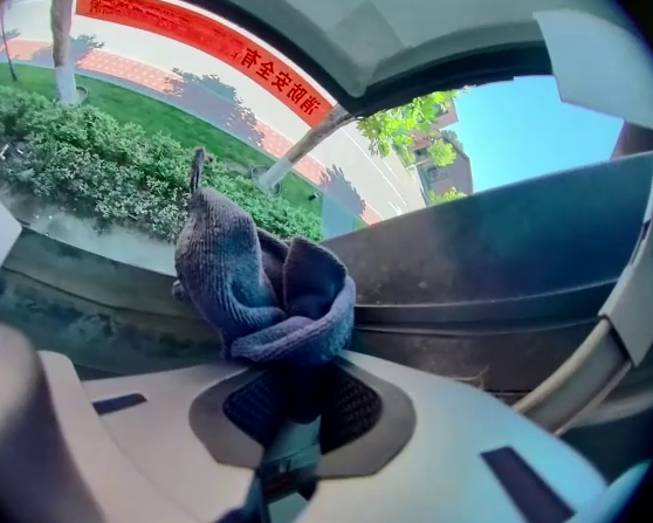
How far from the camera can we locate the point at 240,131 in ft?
9.380

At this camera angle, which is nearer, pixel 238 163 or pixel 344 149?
pixel 238 163

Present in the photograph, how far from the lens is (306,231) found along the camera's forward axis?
3.586 metres

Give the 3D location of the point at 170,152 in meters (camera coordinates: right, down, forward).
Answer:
(-2.413, -1.728, 1.931)

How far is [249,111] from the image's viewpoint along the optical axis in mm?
2841

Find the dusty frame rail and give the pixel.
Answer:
(495, 276)

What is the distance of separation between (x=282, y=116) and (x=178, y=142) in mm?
1921

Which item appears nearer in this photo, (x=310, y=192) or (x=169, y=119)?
(x=169, y=119)

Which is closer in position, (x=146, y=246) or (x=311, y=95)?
(x=146, y=246)

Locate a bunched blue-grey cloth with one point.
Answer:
(267,286)

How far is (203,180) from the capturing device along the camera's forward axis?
2337 millimetres

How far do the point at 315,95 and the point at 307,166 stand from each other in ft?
4.902

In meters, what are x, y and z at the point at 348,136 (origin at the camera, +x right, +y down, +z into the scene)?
(0.459, -2.449, 3.074)

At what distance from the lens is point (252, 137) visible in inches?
118.99

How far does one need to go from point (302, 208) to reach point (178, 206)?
2273mm

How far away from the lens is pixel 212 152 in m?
2.478

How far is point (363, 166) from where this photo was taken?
11.797 feet

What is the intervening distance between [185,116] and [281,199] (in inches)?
95.89

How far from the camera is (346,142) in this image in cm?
316.9
